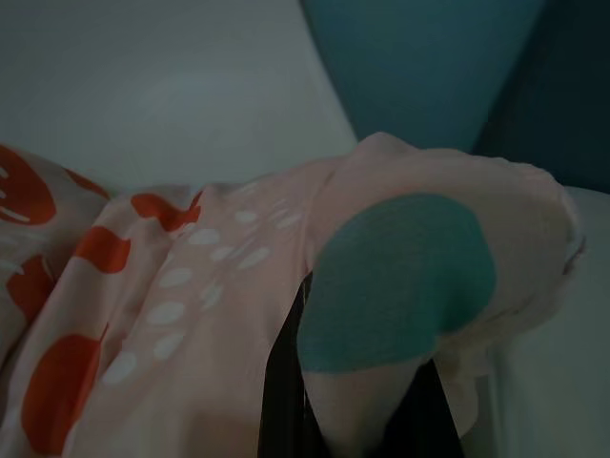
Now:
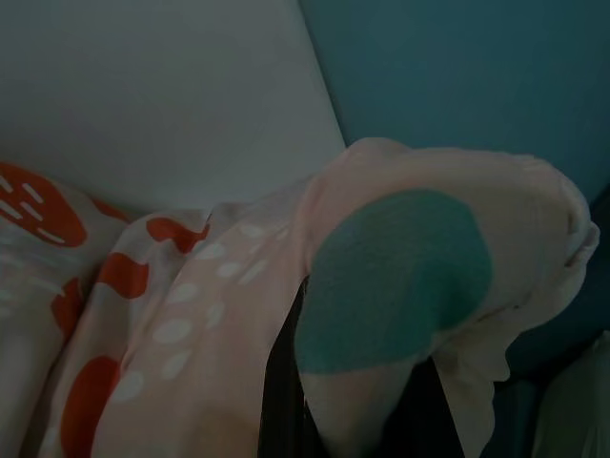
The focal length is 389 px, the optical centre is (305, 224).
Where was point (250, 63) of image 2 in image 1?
out of view
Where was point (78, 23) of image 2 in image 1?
out of view
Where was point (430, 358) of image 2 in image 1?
on the gripper
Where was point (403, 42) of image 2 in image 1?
out of view
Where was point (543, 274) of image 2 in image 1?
on the gripper
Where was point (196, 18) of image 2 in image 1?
out of view
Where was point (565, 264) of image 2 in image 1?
on the gripper
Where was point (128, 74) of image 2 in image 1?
out of view
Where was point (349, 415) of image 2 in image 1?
on the gripper
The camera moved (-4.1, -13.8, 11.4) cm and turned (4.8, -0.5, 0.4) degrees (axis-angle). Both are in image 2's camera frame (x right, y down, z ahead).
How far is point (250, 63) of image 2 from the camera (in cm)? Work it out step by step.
Match in image 1: out of view, so can't triangulate
Estimated depth ≈ 34.9 cm
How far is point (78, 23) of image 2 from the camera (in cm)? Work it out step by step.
Match in image 1: out of view, so can't triangulate
Estimated depth ≈ 30.2 cm
